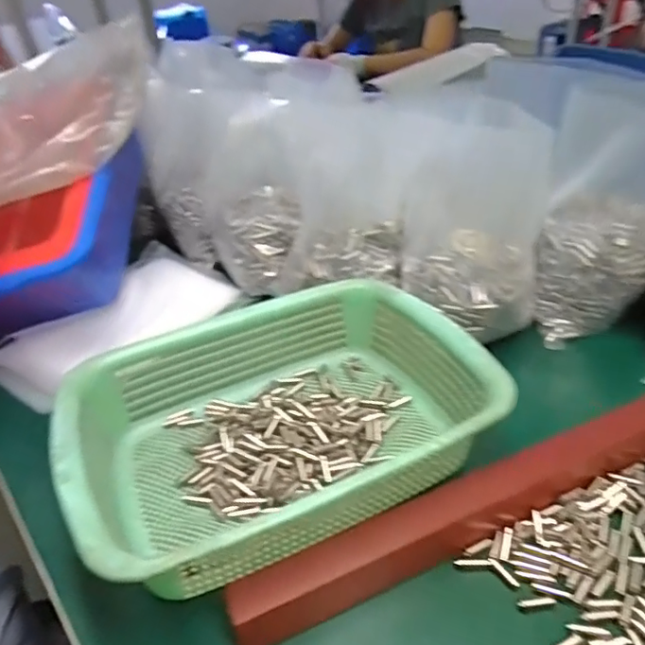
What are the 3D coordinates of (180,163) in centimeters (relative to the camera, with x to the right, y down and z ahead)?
(-17.6, -19.7, 67.3)

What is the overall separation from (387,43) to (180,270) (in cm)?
115.9

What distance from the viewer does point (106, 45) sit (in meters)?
0.636

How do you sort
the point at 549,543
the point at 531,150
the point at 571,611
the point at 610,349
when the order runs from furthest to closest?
the point at 610,349 > the point at 531,150 > the point at 549,543 > the point at 571,611

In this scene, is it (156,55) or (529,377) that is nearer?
(529,377)

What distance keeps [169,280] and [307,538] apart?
410 mm

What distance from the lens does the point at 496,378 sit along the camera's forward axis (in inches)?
14.87

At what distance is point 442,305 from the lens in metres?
0.490

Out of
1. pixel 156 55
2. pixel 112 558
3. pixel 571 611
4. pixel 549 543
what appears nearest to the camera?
pixel 112 558

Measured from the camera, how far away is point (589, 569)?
335mm

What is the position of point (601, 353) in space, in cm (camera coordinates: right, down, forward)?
(28.8, 3.2, 56.3)

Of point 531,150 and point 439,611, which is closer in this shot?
point 439,611

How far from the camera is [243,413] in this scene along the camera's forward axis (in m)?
0.463

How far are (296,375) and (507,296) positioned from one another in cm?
20.2

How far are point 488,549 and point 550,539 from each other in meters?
0.041

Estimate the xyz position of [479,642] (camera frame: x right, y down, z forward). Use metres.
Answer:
(0.093, 0.189, 0.322)

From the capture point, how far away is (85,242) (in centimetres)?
50.2

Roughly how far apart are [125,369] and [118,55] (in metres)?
0.391

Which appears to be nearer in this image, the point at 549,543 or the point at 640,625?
the point at 640,625

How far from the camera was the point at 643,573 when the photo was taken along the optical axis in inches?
13.07

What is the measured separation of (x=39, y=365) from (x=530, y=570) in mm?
511

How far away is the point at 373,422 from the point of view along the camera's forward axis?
445mm

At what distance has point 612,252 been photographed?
0.487m
